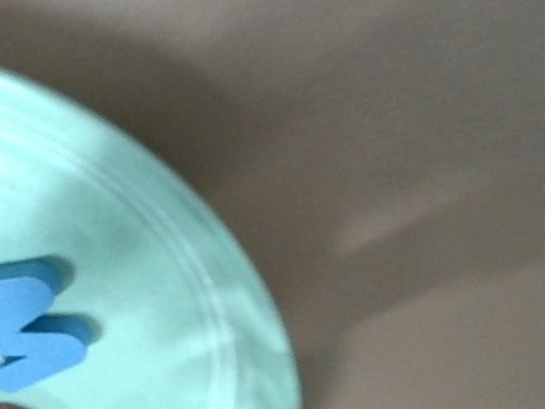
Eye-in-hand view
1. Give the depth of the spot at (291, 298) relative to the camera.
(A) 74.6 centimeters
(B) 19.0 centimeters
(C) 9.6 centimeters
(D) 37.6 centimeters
B
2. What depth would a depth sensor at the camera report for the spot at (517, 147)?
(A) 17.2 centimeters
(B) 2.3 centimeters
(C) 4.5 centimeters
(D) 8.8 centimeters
A
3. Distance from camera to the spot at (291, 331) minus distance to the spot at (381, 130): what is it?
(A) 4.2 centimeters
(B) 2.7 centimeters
B
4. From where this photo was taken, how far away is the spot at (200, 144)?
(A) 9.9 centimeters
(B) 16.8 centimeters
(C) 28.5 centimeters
B
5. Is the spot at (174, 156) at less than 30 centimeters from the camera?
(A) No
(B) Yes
B
